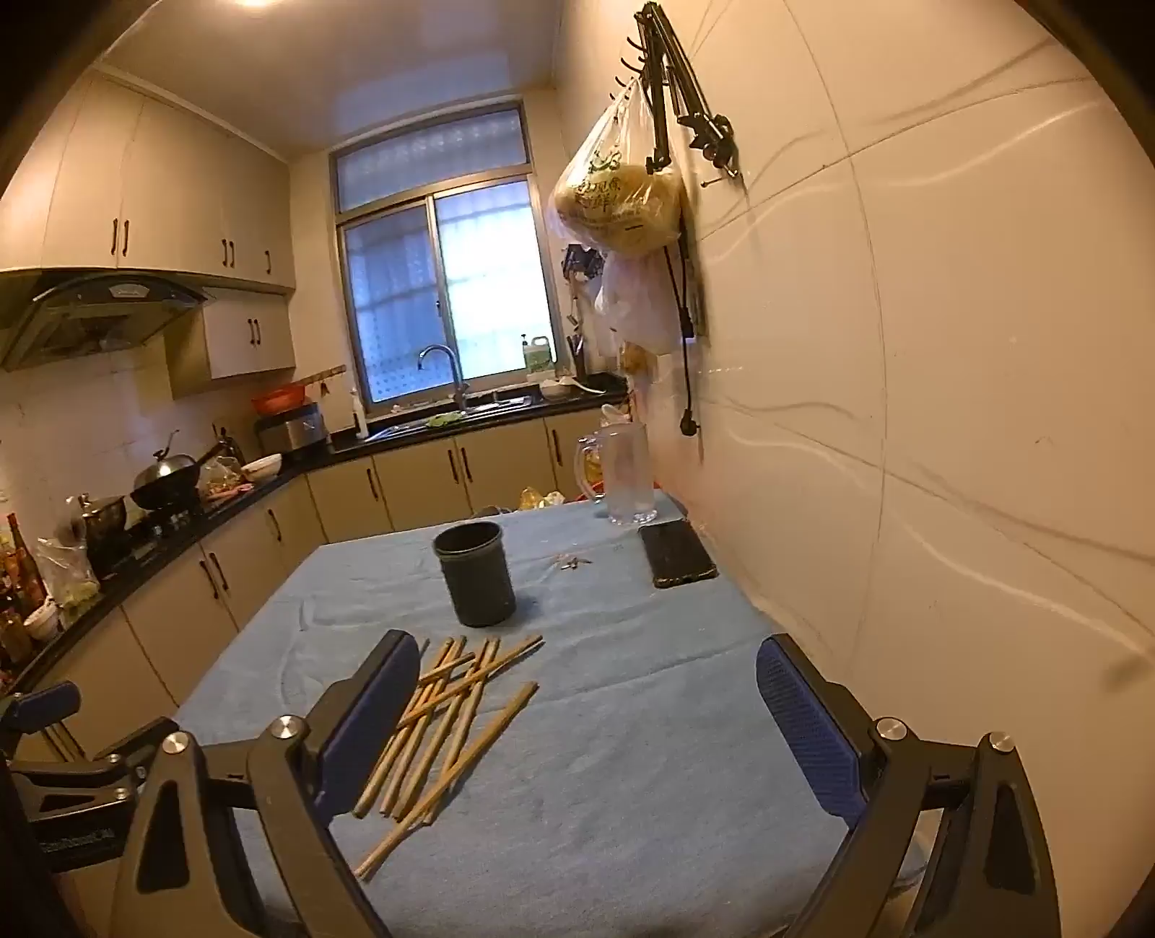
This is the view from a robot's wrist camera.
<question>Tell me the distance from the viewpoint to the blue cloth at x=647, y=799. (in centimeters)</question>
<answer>The camera is 25 cm from the blue cloth at x=647, y=799.</answer>
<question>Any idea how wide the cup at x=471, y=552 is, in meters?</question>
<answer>Something like 0.07 m.</answer>
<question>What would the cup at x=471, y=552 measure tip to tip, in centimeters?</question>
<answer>around 12 cm</answer>
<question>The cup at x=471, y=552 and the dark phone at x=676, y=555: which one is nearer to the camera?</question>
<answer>The nearer one is the cup.</answer>
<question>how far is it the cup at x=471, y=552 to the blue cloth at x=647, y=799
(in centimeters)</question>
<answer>Roughly 30 cm in a straight line.</answer>
